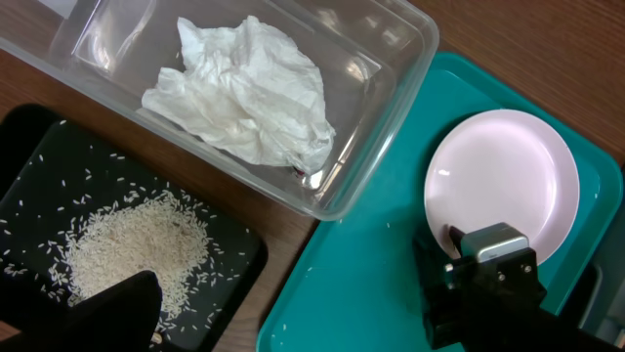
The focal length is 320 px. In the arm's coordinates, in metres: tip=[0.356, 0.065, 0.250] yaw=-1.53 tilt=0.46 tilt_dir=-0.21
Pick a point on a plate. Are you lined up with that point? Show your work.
Plate: at (502, 179)
Going straight down, the gripper lands at: (283, 204)
Error right in the image ~ 0.257 m
Error up in the image ~ 0.029 m
Image right, in the arm's axes = (cos(yaw), sin(yaw)) = (cos(-1.53), sin(-1.53)) = (0.041, -0.999)
Image up, in the arm's axes = (-sin(yaw), cos(yaw)) = (0.999, 0.041)
Move = error right * image right + error up * image up = 0.257 * (0.041, -0.999) + 0.029 * (0.999, 0.041) = (0.040, -0.256) m
Target = tip + move = (0.356, 0.065) + (0.040, -0.256) = (0.396, -0.191) m
Distance to move = sqrt(0.040**2 + (-0.256)**2) = 0.259 m
Lined up (within 0.02 m)? 0.259 >= 0.02, so no
